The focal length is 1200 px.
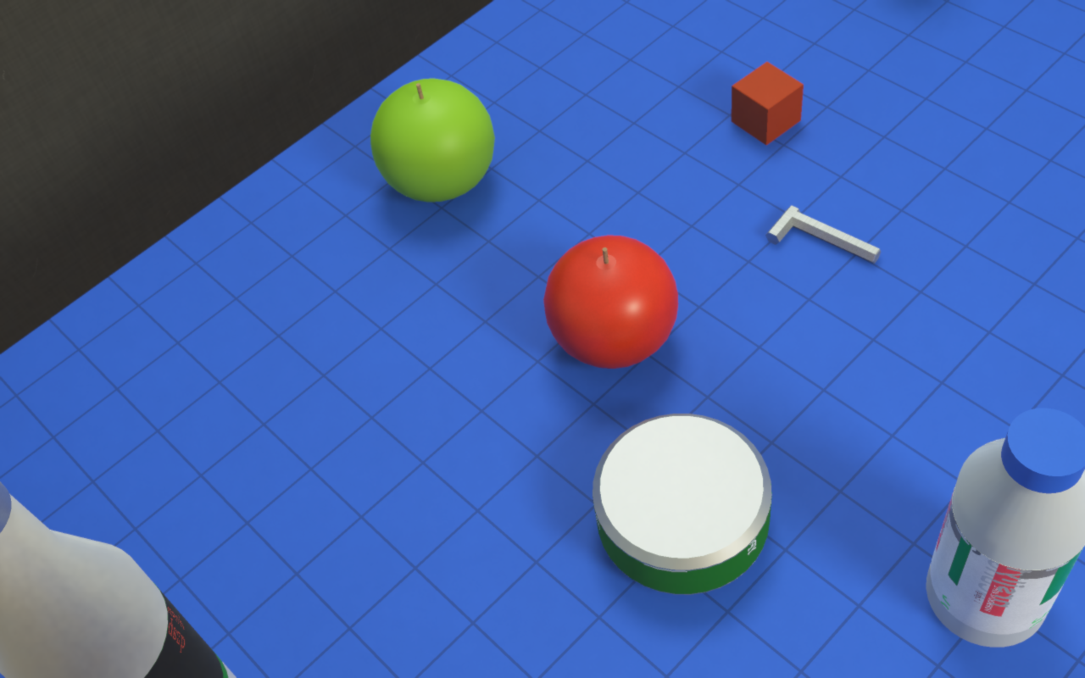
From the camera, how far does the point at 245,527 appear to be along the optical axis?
625 millimetres

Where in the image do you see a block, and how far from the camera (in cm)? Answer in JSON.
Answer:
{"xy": [766, 102], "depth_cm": 72.2}

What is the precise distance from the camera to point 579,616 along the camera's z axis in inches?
22.60

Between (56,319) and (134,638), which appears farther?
(56,319)

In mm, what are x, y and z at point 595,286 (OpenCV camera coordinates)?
(27, -26, 610)

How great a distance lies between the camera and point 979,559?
489 mm

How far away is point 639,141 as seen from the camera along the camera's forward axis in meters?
0.758

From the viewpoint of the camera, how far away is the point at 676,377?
0.649 metres

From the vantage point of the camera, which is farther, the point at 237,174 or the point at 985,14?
the point at 237,174

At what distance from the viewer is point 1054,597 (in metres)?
0.512

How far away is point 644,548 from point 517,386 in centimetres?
14.1

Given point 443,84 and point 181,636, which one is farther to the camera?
point 443,84

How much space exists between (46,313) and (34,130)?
200 millimetres

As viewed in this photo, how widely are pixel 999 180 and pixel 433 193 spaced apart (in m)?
0.333

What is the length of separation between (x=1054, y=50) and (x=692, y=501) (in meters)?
0.414

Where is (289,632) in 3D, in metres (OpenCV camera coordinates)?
(-0.124, 0.143, 0.587)

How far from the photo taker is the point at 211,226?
2.487 feet

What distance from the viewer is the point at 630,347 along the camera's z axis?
0.618 meters

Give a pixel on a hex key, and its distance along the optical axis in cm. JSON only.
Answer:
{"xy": [820, 233], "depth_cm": 68.8}
